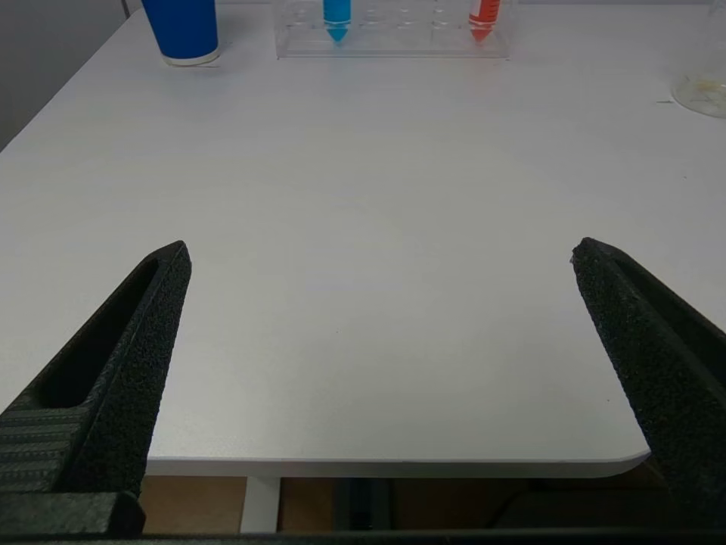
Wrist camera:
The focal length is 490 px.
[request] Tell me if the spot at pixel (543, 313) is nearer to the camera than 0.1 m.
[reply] no
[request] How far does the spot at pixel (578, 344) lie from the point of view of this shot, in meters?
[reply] 0.256 m
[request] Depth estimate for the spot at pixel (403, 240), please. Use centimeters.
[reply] 31.0 cm
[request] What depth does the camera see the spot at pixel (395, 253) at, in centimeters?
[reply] 30.1 cm
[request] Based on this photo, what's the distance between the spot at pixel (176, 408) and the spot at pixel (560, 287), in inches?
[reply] 8.5 in
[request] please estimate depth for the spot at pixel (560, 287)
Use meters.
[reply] 0.284 m
